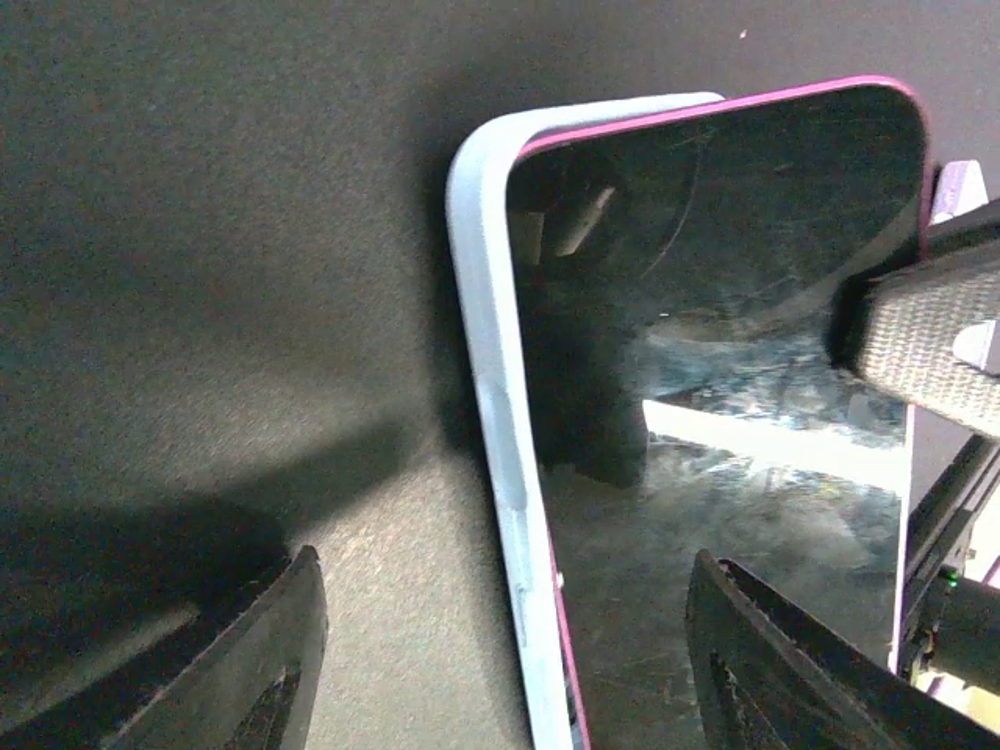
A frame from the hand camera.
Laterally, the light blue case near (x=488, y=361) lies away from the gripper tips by 0.003 metres to the left.
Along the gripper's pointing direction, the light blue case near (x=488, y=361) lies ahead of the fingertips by 0.024 metres.
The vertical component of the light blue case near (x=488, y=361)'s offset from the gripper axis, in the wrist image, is 0.029 metres up.
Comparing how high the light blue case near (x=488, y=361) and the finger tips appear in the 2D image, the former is higher.
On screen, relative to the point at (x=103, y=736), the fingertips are higher.
